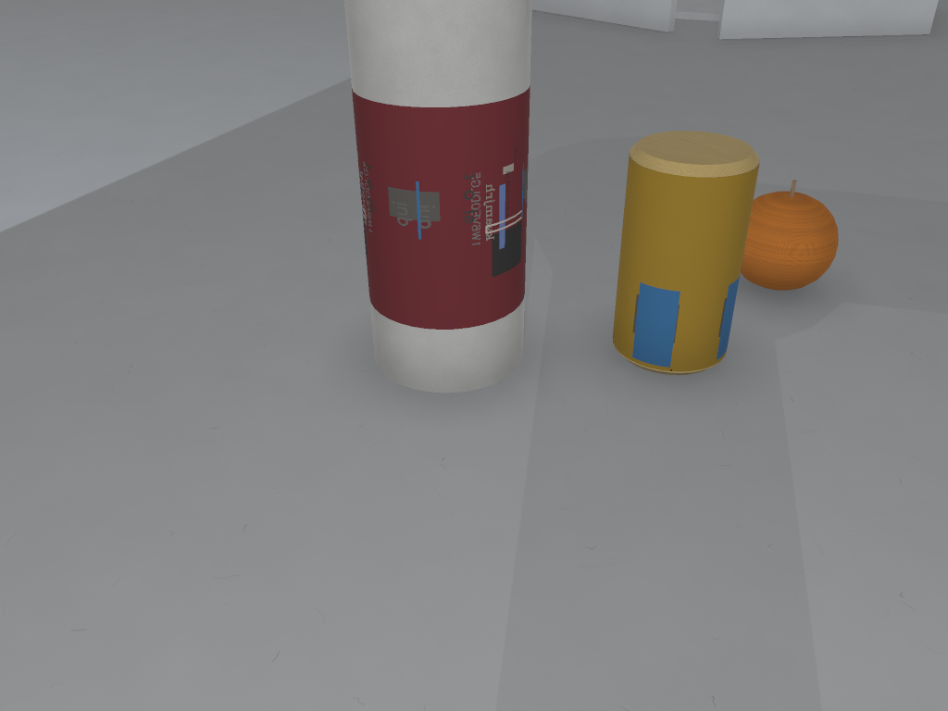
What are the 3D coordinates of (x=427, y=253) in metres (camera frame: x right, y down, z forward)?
(-0.023, -0.051, 0.408)

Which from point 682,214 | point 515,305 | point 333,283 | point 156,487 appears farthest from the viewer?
point 333,283

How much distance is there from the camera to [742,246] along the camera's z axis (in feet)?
1.425

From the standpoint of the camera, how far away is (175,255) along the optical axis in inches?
24.06

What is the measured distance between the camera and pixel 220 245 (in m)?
0.625

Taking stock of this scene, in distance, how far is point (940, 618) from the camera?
0.315 meters

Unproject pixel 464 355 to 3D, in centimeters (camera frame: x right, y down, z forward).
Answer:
(-0.5, 0.0, 43.9)

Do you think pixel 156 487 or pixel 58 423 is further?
pixel 58 423

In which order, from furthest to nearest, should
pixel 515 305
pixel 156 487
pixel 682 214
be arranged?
1. pixel 515 305
2. pixel 682 214
3. pixel 156 487

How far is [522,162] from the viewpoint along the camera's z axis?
1.344 feet

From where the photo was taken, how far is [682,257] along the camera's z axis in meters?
0.422

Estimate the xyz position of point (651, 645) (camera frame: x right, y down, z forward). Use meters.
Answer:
(0.066, 0.108, 0.305)

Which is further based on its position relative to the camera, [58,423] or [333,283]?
[333,283]

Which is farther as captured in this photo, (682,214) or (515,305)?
(515,305)

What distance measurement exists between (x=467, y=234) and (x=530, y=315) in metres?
0.133

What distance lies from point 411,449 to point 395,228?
0.110 m

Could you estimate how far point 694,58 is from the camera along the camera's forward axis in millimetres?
1178

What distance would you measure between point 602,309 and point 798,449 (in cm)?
16.6

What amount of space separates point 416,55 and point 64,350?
0.289m

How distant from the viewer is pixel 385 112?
37.8cm

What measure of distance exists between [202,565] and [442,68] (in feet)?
0.777

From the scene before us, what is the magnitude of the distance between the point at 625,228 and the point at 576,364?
0.273ft

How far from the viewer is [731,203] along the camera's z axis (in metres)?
0.410
